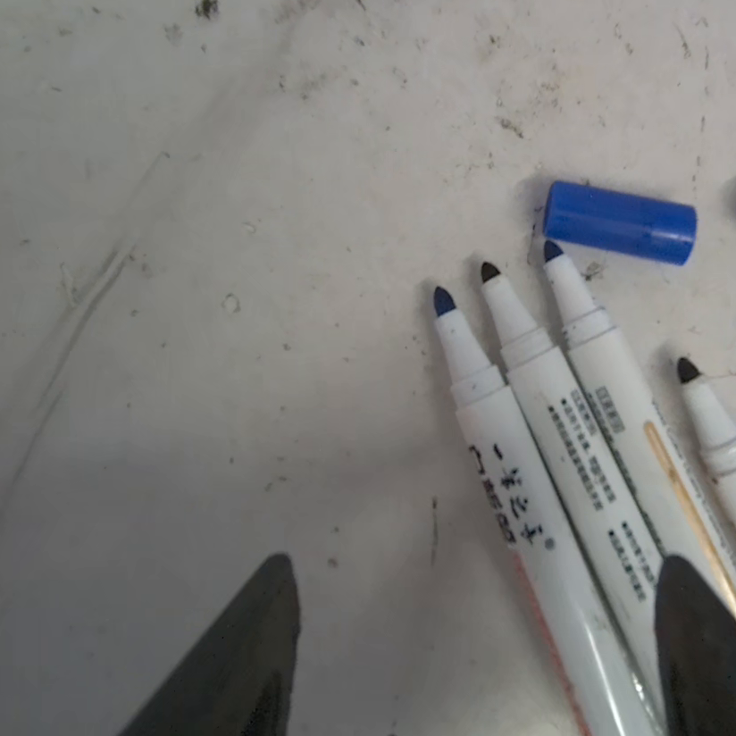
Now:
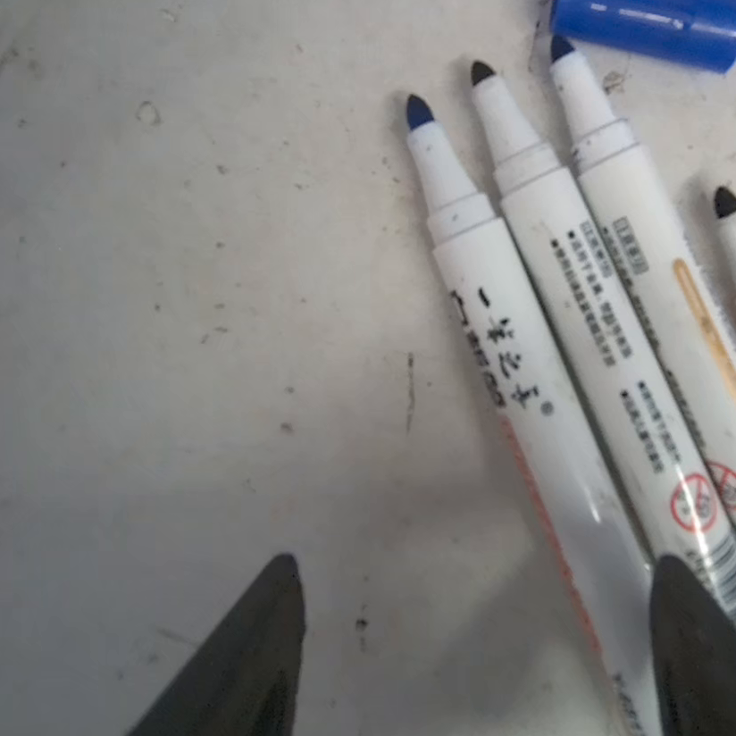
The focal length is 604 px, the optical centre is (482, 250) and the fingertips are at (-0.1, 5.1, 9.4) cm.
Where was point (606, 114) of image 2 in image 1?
[588, 304]
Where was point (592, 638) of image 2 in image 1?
out of view
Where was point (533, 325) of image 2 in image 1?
[537, 475]
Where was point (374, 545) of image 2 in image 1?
[403, 666]
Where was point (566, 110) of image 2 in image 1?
[557, 299]
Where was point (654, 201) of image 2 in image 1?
[628, 373]
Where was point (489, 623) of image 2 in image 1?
out of view
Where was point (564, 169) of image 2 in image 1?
[556, 348]
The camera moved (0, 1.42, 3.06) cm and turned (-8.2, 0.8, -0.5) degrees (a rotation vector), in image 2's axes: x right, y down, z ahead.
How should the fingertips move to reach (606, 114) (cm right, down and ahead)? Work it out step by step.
In image 1: (588, 304)
Lens distortion: small, but non-square pixels can throw off triangulation
Depth by eye: about 10.6 cm
Right of the camera: about 2.2 cm
Down from the camera: about -2.2 cm
From the fingertips = (right, down, depth) - fingertips = (2.2, -2.2, 10.6) - (-0.1, 5.1, 9.4) = (2.3, -7.3, 1.2) cm
If I closed now, would that point be between the fingertips? no
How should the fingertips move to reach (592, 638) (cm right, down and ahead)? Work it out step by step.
In image 1: out of view, so can't triangulate
Depth by eye: about 10.4 cm
Right of the camera: about 1.9 cm
Down from the camera: about 6.3 cm
From the fingertips = (right, down, depth) - fingertips = (1.9, 6.3, 10.4) - (-0.1, 5.1, 9.4) = (2.0, 1.2, 1.0) cm
If I closed now, would that point be between the fingertips? maybe
